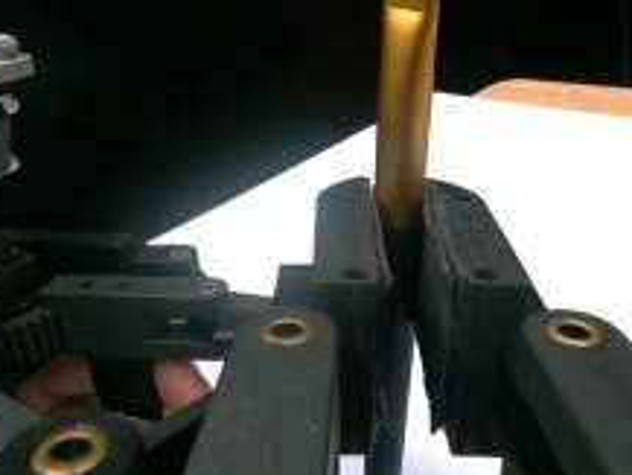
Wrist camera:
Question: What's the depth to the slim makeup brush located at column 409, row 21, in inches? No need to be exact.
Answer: 4 in

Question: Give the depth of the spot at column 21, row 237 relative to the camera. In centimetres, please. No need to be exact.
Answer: 19 cm

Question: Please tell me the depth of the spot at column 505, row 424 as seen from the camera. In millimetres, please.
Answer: 79 mm

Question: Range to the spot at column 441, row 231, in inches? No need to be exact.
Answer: 4 in

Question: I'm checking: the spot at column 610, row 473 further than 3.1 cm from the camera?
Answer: Yep

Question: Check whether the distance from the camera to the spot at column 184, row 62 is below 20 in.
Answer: Nope

